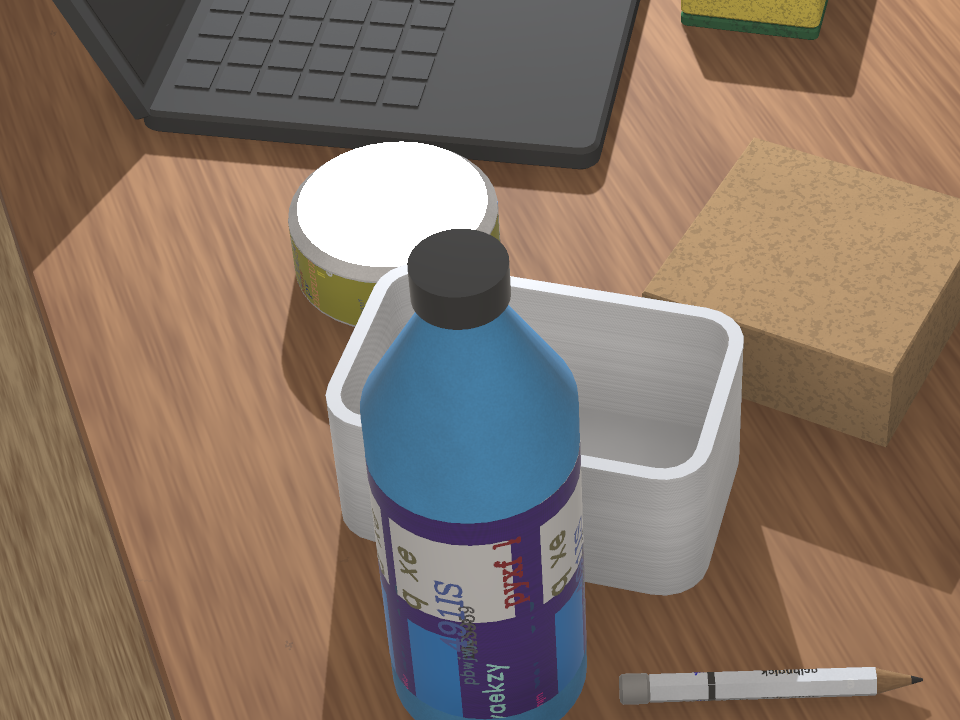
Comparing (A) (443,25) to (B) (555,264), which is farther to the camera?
(A) (443,25)

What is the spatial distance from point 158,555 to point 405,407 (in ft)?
0.642

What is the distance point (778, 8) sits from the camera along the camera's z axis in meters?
1.061

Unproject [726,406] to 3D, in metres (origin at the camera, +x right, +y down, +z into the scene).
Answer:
(0.086, 0.016, 0.828)

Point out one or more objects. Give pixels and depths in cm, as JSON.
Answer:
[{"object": "bottle", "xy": [476, 496], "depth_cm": 71.3}, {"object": "box", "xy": [824, 284], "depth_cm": 89.8}]

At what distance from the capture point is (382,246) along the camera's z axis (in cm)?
93.3

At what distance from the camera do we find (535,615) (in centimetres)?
76.0

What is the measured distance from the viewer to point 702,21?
107.7cm

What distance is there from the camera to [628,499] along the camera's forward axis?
813 mm

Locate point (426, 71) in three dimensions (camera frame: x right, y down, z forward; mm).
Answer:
(-24, -128, 1047)

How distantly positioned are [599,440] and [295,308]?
0.146 m

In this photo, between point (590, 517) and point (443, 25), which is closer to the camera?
point (590, 517)

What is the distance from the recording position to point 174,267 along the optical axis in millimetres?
983

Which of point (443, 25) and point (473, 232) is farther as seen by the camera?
point (443, 25)

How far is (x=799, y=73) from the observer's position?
1053mm

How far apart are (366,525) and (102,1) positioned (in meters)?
0.294

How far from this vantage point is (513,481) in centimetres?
71.2

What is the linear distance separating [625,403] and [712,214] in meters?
0.087
